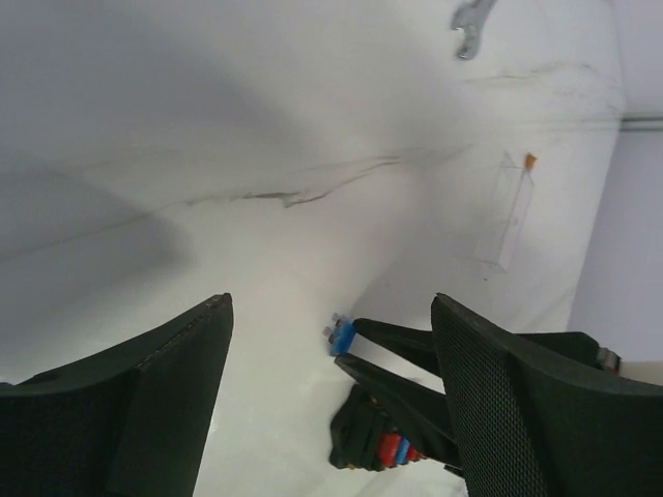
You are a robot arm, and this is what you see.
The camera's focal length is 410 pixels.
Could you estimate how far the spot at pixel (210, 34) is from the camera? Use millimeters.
Roughly 152 mm
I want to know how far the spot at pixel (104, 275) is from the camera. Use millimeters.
Roughly 141 mm
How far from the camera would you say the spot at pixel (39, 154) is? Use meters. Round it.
Roughly 0.12 m
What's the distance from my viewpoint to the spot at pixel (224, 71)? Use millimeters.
Roughly 159 mm
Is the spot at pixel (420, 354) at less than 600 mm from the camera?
Yes
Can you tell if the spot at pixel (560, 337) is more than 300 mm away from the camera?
No
